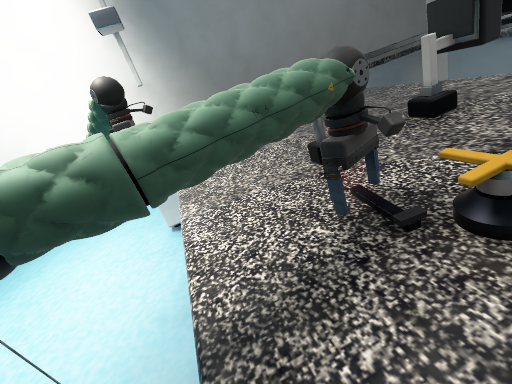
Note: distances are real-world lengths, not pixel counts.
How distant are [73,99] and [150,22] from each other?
1.245 m

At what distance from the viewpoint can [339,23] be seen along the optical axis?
3651 mm

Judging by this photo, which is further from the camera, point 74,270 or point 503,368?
point 74,270

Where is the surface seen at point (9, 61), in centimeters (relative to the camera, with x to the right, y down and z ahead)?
(-256.4, -135.7, 270.0)

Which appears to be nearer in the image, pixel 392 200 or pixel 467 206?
pixel 467 206

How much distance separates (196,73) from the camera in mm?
3275

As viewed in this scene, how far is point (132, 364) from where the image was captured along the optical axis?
1289mm

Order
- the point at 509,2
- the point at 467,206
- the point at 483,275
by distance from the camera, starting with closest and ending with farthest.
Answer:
1. the point at 483,275
2. the point at 467,206
3. the point at 509,2

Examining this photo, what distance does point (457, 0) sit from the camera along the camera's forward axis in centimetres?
71.1

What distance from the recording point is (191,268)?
0.485 m

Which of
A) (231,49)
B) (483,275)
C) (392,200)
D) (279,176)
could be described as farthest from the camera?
(231,49)

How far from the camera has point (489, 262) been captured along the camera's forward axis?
1.005 feet

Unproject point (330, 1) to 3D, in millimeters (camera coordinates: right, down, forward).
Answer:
(1012, -2587, 3526)

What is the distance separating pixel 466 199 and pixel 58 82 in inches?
147.11

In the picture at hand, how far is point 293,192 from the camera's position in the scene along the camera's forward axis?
63.7 centimetres

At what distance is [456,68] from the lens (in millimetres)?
2183

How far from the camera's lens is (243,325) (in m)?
0.335

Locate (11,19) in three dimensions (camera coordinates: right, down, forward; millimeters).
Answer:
(-2461, -1736, 2613)

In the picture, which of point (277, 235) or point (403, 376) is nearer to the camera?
point (403, 376)

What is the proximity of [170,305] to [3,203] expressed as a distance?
5.133 ft

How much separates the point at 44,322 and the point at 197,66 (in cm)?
297.2

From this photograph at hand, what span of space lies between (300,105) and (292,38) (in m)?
3.767

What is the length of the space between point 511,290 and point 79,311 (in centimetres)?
228.5
